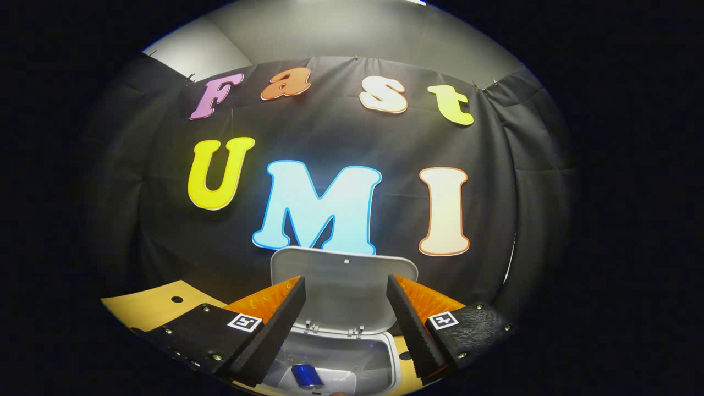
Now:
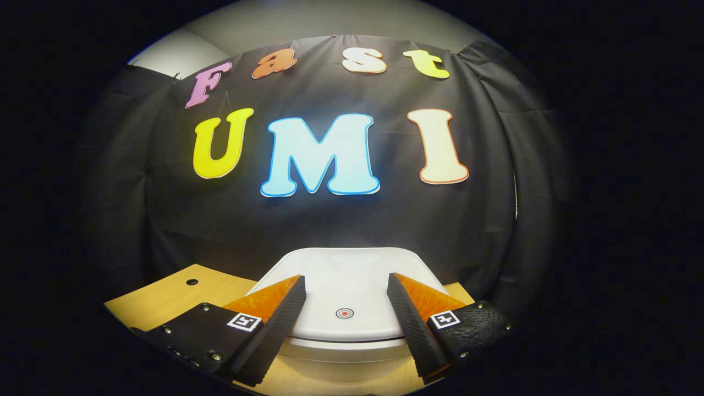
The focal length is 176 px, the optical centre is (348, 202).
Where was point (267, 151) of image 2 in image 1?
[263, 195]
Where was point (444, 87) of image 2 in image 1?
[465, 136]
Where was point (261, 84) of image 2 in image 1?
[268, 109]
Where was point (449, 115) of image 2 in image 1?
[464, 177]
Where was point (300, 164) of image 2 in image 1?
[295, 219]
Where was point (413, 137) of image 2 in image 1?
[421, 201]
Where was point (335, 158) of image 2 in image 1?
[333, 219]
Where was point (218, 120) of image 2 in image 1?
[217, 144]
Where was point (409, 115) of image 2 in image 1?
[421, 174]
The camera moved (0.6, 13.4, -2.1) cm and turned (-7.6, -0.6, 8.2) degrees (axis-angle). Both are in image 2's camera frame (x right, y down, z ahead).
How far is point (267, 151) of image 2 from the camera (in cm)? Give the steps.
Same point in image 1: (263, 195)
Lens distortion: too large to triangulate
Depth by eye ≈ 49.3 cm
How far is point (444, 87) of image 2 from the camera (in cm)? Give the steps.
Same point in image 1: (465, 136)
Lens distortion: too large to triangulate
Depth by eye ≈ 47.2 cm
